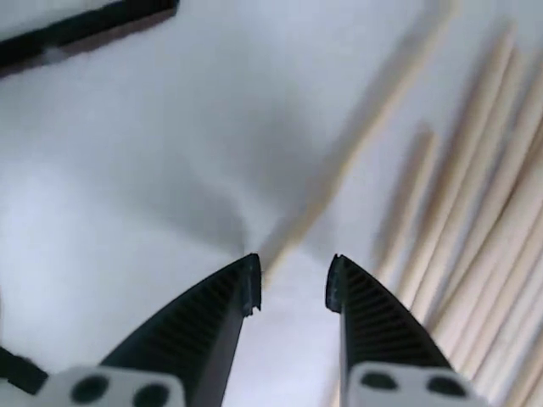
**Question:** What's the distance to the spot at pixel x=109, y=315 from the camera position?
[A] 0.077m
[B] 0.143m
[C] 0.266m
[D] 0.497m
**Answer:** B

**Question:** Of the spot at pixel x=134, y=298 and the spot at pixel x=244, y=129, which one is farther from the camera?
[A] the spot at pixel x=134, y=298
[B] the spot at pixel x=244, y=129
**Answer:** A

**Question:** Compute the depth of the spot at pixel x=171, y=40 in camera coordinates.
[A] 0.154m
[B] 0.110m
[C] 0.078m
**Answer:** B

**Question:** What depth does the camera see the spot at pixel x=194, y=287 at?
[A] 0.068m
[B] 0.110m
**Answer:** B

